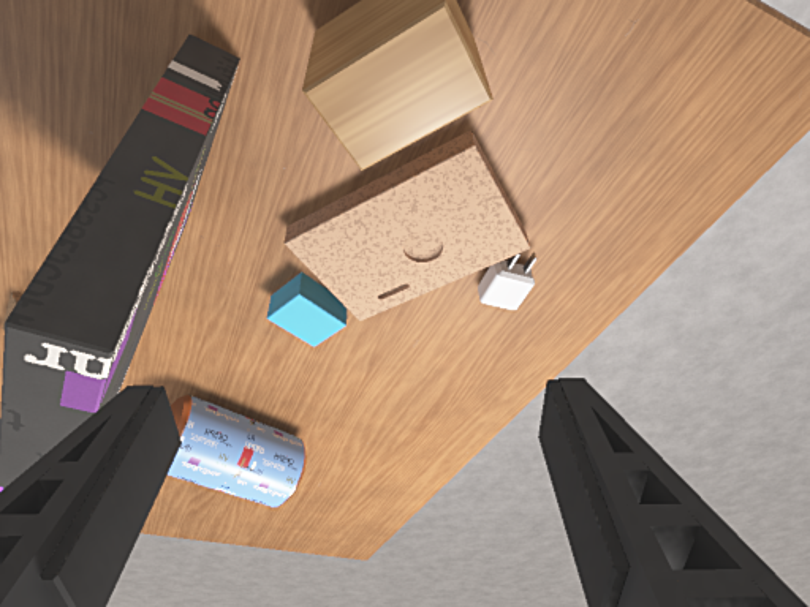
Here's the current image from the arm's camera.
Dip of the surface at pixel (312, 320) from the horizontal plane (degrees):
0
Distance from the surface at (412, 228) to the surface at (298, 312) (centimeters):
10
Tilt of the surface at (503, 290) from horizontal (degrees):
0
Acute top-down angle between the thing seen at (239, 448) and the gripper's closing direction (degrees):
43
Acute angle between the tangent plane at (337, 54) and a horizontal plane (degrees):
90
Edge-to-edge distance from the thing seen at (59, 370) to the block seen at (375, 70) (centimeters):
4
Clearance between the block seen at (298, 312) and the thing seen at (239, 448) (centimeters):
13
